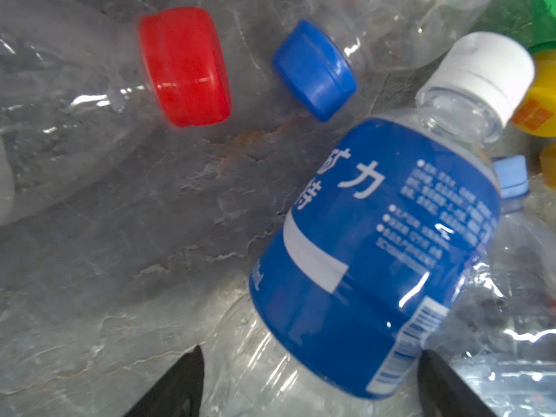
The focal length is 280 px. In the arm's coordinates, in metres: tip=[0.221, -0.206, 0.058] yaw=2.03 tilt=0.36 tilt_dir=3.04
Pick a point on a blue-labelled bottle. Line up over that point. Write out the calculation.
Blue-labelled bottle: pixel (313, 347)
Going straight down, the gripper lands at: (280, 299)
Gap right in the picture ≈ 0.001 m
Gap up in the picture ≈ 0.018 m, ignoring height (the point only appears below the landing spot because of the viewpoint)
Picture right, in the arm's axes = (cos(yaw), sin(yaw)) = (cos(2.03), sin(2.03)) = (-0.443, 0.896)
Picture up, in the arm's axes = (-sin(yaw), cos(yaw)) = (-0.896, -0.443)
Move = gap right * picture right + gap up * picture up = 0.001 * (-0.443, 0.896) + 0.018 * (-0.896, -0.443) = (-0.017, -0.007) m
Goal = tip + move = (0.221, -0.206) + (-0.017, -0.007) = (0.204, -0.213) m
Length of the move = sqrt((-0.017)^2 + (-0.007)^2) = 0.018 m
Lined up to begin with (within 0.02 m)? 0.018 < 0.02, so yes
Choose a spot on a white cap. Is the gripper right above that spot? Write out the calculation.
White cap: pixel (487, 66)
Going straight down, the gripper lands at: (280, 299)
Gap right in the picture ≈ 0.063 m
Gap up in the picture ≈ 0.094 m
Picture right, in the arm's axes = (cos(yaw), sin(yaw)) = (cos(2.03), sin(2.03)) = (-0.443, 0.896)
Picture up, in the arm's axes = (-sin(yaw), cos(yaw)) = (-0.896, -0.443)
Move = gap right * picture right + gap up * picture up = 0.063 * (-0.443, 0.896) + 0.094 * (-0.896, -0.443) = (-0.112, 0.015) m
Goal = tip + move = (0.221, -0.206) + (-0.112, 0.015) = (0.109, -0.191) m
Length of the move = sqrt((-0.112)^2 + 0.015^2) = 0.113 m
Lined up (within 0.02 m)? 0.113 >= 0.02, so no
